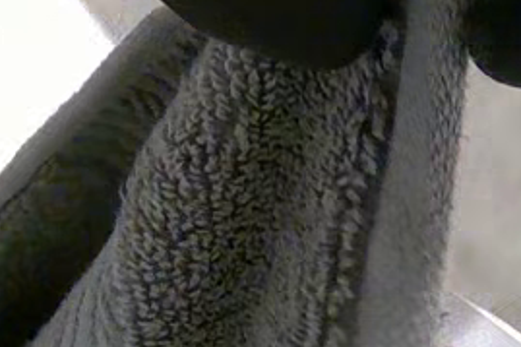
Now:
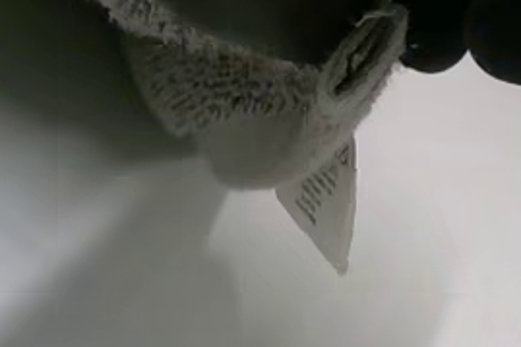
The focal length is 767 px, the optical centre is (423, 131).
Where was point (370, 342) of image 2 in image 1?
out of view
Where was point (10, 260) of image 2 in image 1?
out of view
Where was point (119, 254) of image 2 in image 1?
out of view
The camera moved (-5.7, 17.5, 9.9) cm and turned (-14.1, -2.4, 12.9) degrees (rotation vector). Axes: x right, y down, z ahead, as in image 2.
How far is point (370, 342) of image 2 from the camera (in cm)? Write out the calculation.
Match in image 1: out of view, so can't triangulate
Depth by eye ≈ 24.4 cm
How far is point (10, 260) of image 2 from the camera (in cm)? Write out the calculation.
Match in image 1: out of view, so can't triangulate
Depth by eye ≈ 18.5 cm
